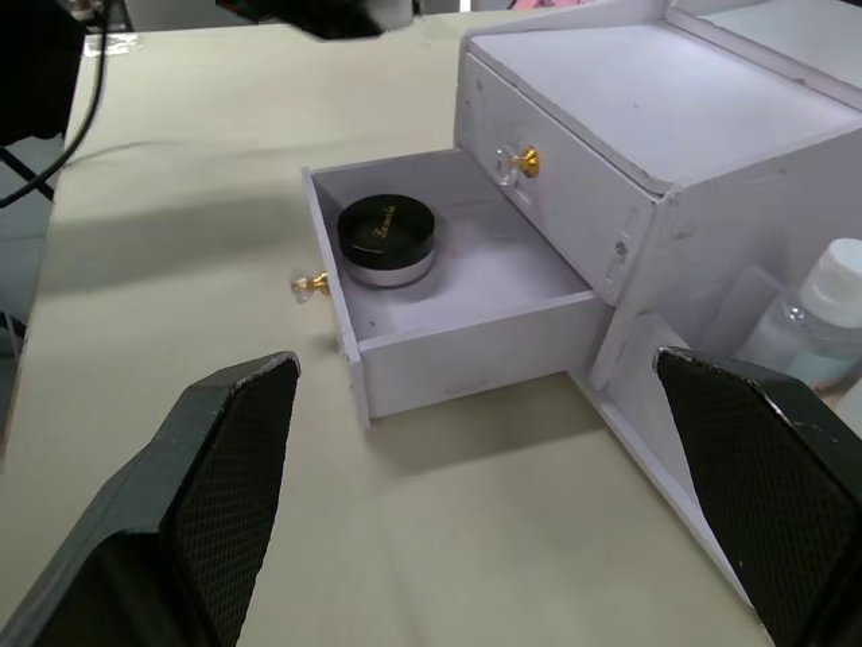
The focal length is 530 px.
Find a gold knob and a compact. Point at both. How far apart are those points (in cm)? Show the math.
Gold knob: pixel (303, 286), depth ~ 26.4 cm
Compact: pixel (384, 229), depth ~ 28.1 cm
Gap across the image ~ 5.0 cm
Depth gap = 28.1 - 26.4 = 1.7 cm
Straight-line distance = sqrt(gap across the image**2 + depth gap**2) = sqrt(5.0**2 + 1.7**2) = 5.3 cm
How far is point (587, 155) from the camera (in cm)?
20.6
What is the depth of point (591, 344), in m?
0.243
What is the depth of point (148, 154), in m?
0.403
